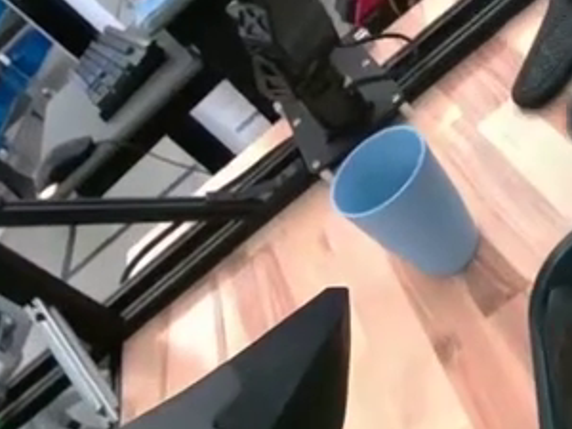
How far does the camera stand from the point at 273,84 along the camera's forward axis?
61.7cm

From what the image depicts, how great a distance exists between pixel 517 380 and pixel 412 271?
14.3 cm

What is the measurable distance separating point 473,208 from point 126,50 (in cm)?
89.9

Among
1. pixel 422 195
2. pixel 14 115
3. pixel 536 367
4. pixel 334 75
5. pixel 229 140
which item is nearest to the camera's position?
pixel 536 367

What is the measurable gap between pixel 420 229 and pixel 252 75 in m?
0.715

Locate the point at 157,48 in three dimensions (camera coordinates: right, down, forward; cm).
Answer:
(-21.9, -29.1, 112.1)

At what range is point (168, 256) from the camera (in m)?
0.766

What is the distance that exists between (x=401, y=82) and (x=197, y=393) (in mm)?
610

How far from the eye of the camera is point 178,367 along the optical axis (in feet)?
2.131

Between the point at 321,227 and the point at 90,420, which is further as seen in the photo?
the point at 90,420

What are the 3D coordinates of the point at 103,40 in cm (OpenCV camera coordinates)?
(-39.4, -38.5, 143.6)

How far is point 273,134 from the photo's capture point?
813 mm

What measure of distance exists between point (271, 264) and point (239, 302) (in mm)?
51

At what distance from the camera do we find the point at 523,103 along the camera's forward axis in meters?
0.505

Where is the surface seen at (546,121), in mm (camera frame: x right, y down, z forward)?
(218, -78, 486)

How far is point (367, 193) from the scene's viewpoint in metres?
0.469

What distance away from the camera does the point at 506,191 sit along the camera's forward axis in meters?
0.472

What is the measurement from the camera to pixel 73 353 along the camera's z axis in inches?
27.25

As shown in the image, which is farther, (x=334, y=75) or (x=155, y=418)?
(x=334, y=75)

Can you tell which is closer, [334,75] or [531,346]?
[531,346]

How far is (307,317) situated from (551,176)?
41.1 cm

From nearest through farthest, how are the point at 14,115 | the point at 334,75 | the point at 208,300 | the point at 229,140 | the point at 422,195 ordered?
the point at 422,195 → the point at 334,75 → the point at 208,300 → the point at 229,140 → the point at 14,115

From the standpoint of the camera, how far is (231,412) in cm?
6.5
